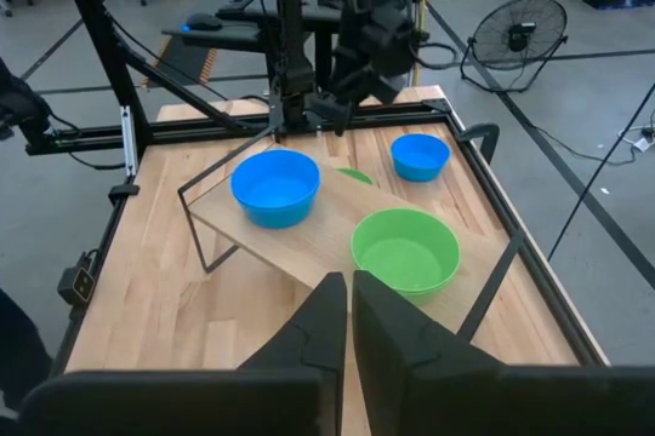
Operator: As the image shows it, is the green bowl at pixel <405, 248> left or right of the blue bowl at pixel <275, 177>?
Robot: right
Operator: The blue bowl at pixel <275, 177>: which way does the fan have to move to get there, right or left?
Robot: left
Operator: Is the blue bowl at pixel <275, 177> narrow enough for a 0.059 m grip? (yes/no)
Robot: no
